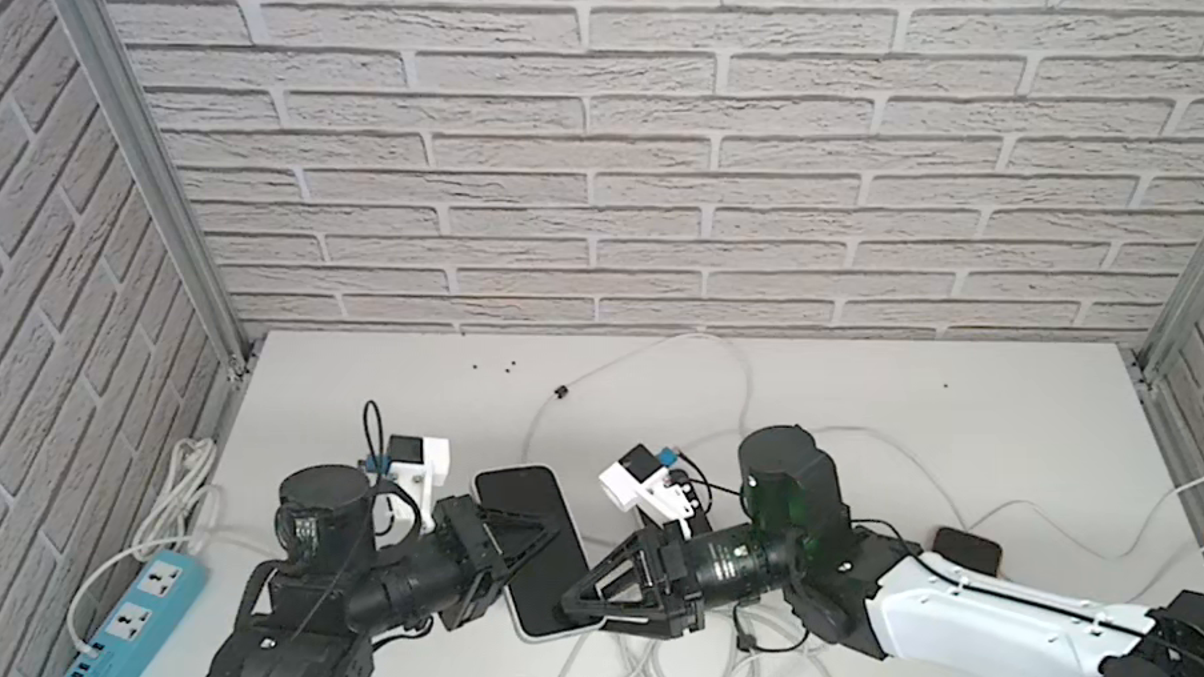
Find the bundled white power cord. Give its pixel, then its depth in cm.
(179, 516), 108.7 cm
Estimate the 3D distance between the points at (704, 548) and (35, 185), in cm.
67.6
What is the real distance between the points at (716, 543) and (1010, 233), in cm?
62.8
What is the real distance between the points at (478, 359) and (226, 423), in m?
0.32
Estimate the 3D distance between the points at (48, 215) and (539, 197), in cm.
47.6
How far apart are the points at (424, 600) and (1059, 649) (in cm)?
41.2
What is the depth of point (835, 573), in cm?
68.3
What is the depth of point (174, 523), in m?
1.08
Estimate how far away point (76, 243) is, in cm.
92.4
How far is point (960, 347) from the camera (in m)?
1.25
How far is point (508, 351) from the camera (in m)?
1.24
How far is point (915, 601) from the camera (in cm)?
62.1
